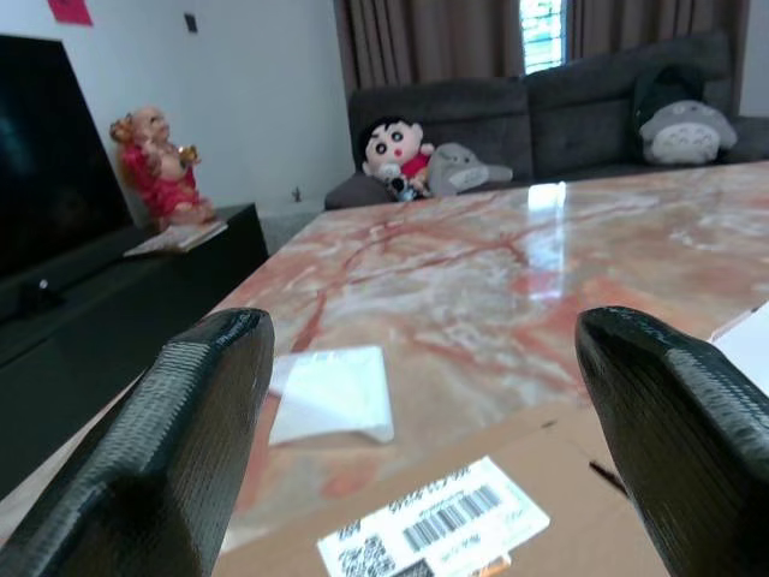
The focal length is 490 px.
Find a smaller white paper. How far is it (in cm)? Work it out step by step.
Location: (333, 392)
Edge pixels: (277, 396), (388, 395)
Span in pixels = √((388 − 277)² + (396 − 395)²) = 111 px
Actual span ≈ 8.9 cm
Depth = focal length × actual span ÷ span in pixels = 490 × 8.9 ÷ 111 = 39.3 cm
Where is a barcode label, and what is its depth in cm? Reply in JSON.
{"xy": [435, 524], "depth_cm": 24.1}
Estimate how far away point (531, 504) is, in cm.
24.2
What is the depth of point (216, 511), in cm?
7.2
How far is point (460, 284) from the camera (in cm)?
52.8
